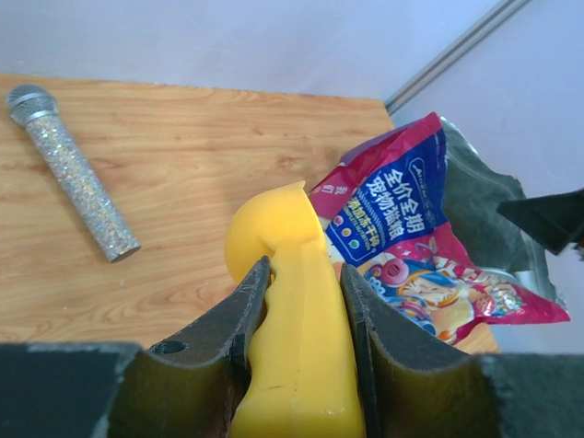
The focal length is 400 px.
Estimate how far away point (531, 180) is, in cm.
79.7
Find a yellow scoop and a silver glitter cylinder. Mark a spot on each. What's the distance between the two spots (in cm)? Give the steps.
Yellow scoop: pixel (299, 405), depth ≈ 7.3 cm
Silver glitter cylinder: pixel (31, 103), depth ≈ 45.0 cm
Gap in the image plane ≈ 36.1 cm
Depth gap = 45.0 − 7.3 = 37.7 cm
Total distance = √(gap in the image plane² + depth gap²) = √(36.1² + 37.7²) = 52.2 cm
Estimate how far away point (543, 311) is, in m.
0.436
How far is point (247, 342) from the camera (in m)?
0.091
